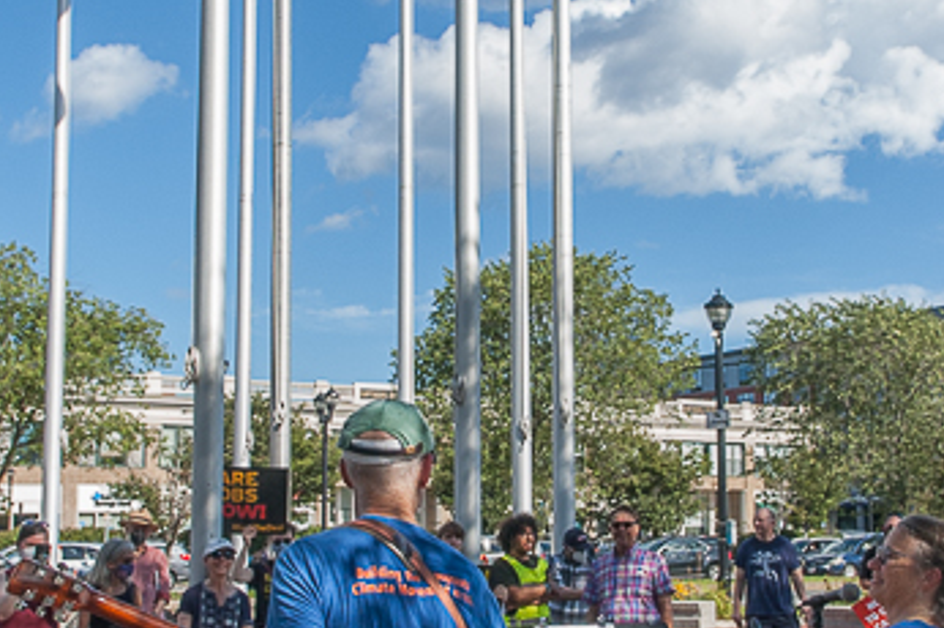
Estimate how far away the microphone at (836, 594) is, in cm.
420.3
